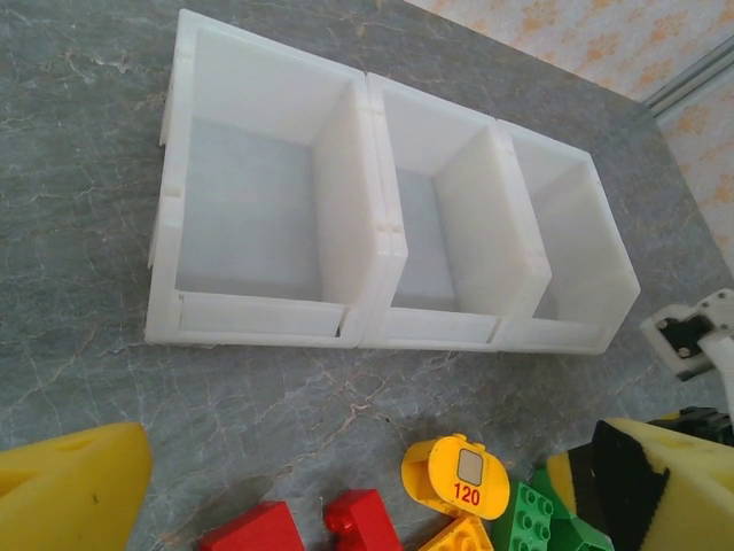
Keeping the green lego near <521, 528> visible while masking the red lego near <356, 517>, from which side of the image should a card slide in: right or left? Format: JSON
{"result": "left"}

Would a small leftward shift of the gripper, as seen by the wrist camera, take it toward or away from the green lego near <521, 528>? Format: JSON
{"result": "away from"}

